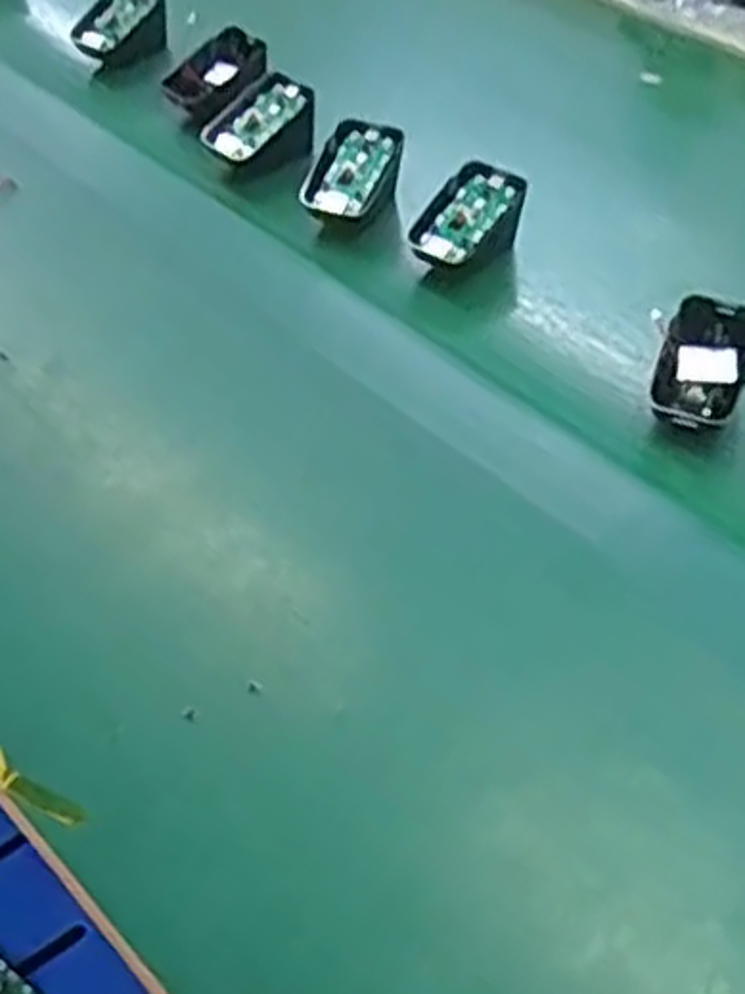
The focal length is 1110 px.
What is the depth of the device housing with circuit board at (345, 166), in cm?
65.6
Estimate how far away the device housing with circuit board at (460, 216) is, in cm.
62.7
